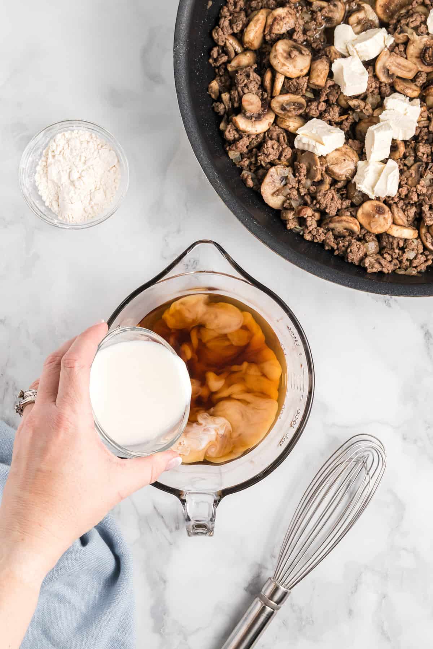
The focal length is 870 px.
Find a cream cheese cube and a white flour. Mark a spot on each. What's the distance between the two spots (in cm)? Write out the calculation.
Cream cheese cube: at (319, 137), depth ≈ 59.4 cm
White flour: at (78, 176), depth ≈ 63.6 cm
Difference across the image ≈ 17.3 cm
Depth difference = 63.6 - 59.4 = 4.2 cm
Total distance = √(difference across the image² + depth difference²) = √(17.3² + 4.2²) = 17.8 cm
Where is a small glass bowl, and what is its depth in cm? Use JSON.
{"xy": [135, 399], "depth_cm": 54.5}
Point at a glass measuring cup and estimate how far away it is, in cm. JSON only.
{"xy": [294, 381], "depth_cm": 61.2}
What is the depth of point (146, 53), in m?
0.646
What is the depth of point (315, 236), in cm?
61.0
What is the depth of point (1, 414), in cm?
65.8
